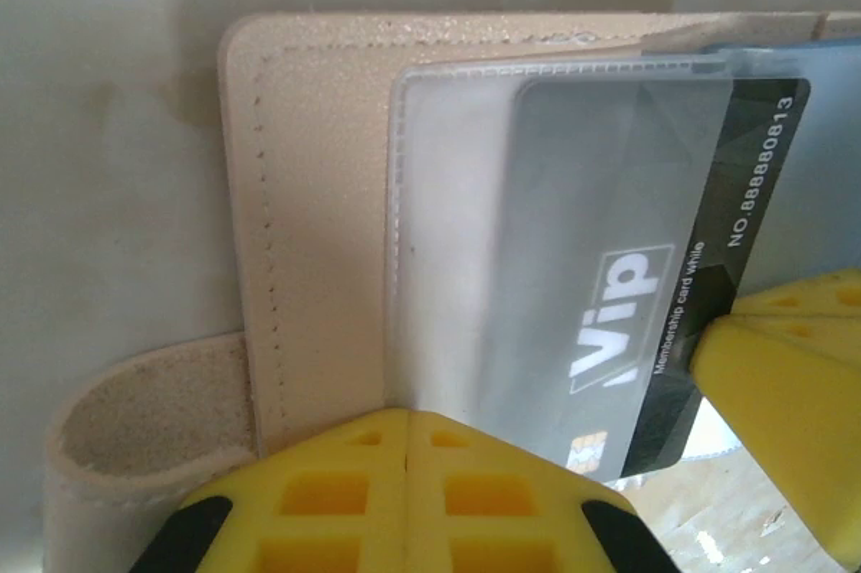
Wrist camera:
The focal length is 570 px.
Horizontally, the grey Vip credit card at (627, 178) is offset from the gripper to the right.
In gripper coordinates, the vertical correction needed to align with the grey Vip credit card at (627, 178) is 1.6 in up.
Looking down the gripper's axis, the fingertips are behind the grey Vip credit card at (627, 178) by 0.5 in.
